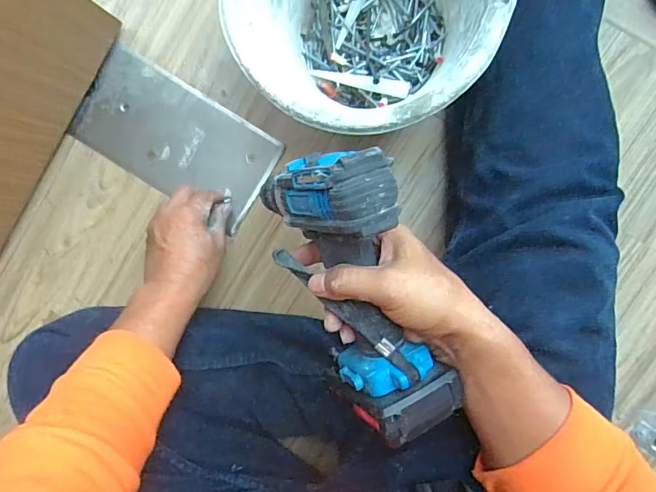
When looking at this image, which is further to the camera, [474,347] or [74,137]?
[74,137]

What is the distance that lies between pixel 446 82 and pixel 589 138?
139 mm

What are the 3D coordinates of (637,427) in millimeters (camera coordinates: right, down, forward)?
(351, 206, 537)

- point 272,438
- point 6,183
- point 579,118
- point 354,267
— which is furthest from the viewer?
point 6,183

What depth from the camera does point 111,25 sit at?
55.4cm

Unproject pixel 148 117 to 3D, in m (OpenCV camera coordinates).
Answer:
(-0.219, -0.157, 0.580)

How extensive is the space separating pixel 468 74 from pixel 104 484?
414 millimetres

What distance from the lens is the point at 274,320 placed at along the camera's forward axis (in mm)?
533

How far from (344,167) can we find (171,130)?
0.36m

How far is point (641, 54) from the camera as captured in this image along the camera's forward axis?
1.679 ft

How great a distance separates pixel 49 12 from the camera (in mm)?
478

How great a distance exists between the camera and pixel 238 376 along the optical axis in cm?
49.9

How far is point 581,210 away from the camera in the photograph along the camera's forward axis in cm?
38.6

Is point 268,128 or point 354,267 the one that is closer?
point 354,267

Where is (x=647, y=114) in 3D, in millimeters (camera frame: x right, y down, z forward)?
(355, -146, 516)

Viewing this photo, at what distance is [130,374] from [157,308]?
2.98 inches

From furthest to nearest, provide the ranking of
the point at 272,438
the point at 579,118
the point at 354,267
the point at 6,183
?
the point at 6,183 > the point at 272,438 > the point at 579,118 > the point at 354,267

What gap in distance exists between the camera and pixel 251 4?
43.6 cm

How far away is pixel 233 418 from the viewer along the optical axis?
48.8 cm

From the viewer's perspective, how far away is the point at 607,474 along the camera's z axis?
12.66 inches

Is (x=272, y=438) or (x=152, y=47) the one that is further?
(x=152, y=47)

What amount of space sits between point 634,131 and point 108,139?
618mm

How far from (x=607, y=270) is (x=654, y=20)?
1.070ft
